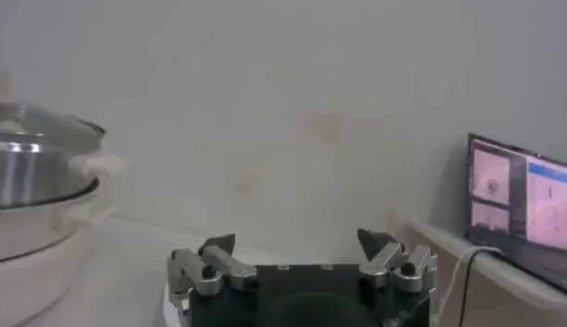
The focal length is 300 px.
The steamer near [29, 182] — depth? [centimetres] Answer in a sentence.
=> The distance from the camera to the steamer near [29, 182] is 29.2 centimetres.
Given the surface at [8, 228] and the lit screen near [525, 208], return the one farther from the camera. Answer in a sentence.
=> Checking the surface at [8, 228] against the lit screen near [525, 208], the farther from the camera turns out to be the lit screen near [525, 208].
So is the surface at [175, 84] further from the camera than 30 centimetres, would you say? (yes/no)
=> Yes.
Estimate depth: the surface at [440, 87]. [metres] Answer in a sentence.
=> Along the camera's viewing axis, the surface at [440, 87] is 0.717 metres out.
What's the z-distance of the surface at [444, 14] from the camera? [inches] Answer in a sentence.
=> The distance from the camera to the surface at [444, 14] is 27.2 inches.
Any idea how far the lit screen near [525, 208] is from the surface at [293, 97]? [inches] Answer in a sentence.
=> From the lit screen near [525, 208] to the surface at [293, 97] it is 24.3 inches.
